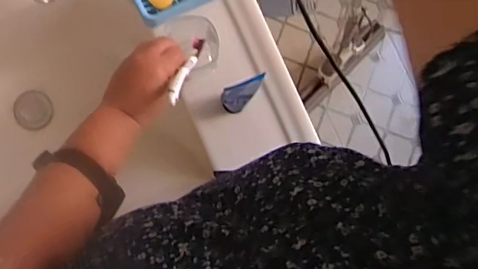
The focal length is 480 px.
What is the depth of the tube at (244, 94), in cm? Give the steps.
Opposite edges: (220, 97), (263, 80)
Physical span across the view ≈ 6.2 cm
Apparent span = sqrt((263 - 220)^2 + (97 - 80)^2) = 46 px
Distance from the camera = focal length * physical span / apparent span = 480 * 6.2 / 46 = 64.7 cm
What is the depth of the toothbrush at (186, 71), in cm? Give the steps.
Opposite edges: (202, 38), (170, 103)
Physical span across the view ≈ 8.7 cm
Apparent span = sqrt((202 - 170)^2 + (103 - 38)^2) = 72 px
Distance from the camera = focal length * physical span / apparent span = 480 * 8.7 / 72 = 58.0 cm
